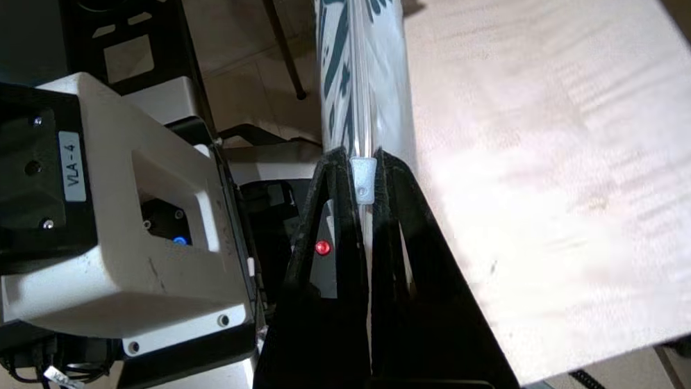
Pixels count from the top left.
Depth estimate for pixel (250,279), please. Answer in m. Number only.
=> 0.476
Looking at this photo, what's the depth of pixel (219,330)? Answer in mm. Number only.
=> 442
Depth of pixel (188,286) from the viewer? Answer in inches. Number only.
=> 12.9
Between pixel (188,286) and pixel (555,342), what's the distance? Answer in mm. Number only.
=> 250
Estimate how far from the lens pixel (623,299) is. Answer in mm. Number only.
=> 272
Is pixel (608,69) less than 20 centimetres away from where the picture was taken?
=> No.
